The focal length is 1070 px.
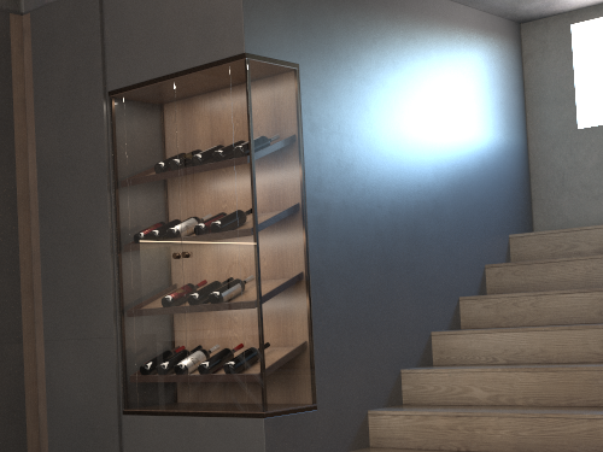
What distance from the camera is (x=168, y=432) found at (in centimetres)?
512

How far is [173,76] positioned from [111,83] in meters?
0.47

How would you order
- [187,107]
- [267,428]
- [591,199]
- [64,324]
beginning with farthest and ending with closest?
[591,199], [64,324], [187,107], [267,428]

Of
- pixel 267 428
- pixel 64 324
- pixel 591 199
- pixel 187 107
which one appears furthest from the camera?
pixel 591 199

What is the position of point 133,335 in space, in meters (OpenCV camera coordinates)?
(-0.83, 0.55, 5.34)

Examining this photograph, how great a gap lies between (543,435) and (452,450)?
0.49m

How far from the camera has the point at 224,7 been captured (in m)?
4.92

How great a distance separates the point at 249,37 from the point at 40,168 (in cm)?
163

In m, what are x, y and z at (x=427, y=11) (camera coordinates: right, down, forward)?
(0.70, -1.19, 5.90)

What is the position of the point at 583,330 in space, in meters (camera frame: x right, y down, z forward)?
(1.35, 0.50, 5.02)

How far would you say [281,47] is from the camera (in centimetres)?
501

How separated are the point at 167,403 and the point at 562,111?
9.82 ft

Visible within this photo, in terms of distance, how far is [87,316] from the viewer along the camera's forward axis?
555 cm

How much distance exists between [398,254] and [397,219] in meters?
0.18

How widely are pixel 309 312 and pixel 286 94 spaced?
40.2 inches

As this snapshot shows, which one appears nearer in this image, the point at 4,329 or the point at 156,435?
the point at 156,435

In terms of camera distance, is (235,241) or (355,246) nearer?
(235,241)

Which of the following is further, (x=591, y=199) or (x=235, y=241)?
(x=591, y=199)

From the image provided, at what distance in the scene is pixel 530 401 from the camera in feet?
16.0

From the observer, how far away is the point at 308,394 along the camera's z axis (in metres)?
4.91

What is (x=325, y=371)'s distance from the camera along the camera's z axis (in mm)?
5003

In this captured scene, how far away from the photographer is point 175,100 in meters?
5.67

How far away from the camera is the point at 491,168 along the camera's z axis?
20.4 feet
